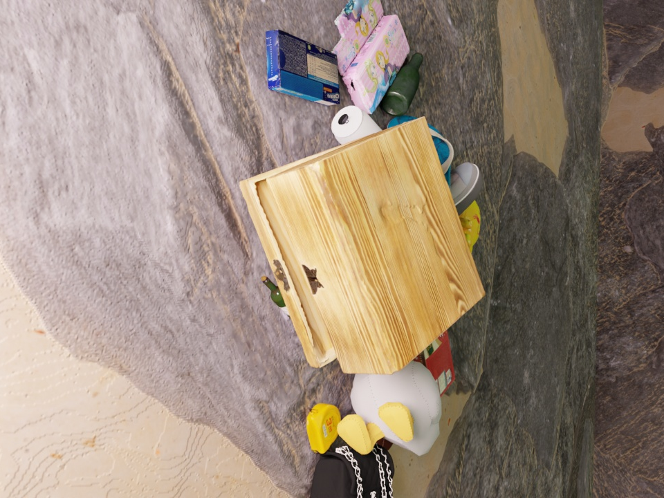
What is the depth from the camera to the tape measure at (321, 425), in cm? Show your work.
Edge pixels: (323, 403), (323, 453)
Actual size across the view ≈ 7.6 cm
Apparent size = 453 − 403 = 50 px
Focal length ≈ 630 px
Distance = focal length × actual size ÷ apparent size = 630 × 7.6 ÷ 50 = 95.8 cm
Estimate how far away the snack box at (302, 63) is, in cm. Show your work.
Edge pixels: (266, 32), (339, 102)
Actual size across the view ≈ 15.2 cm
Apparent size = √((339 − 266)² + (102 − 32)²) = 101 px
Distance = focal length × actual size ÷ apparent size = 630 × 15.2 ÷ 101 = 94.8 cm
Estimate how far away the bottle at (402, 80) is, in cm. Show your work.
Edge pixels: (420, 53), (390, 114)
Actual size across the view ≈ 13.1 cm
Apparent size = √((420 − 390)² + (114 − 53)²) = 68 px
Distance = focal length × actual size ÷ apparent size = 630 × 13.1 ÷ 68 = 121.4 cm
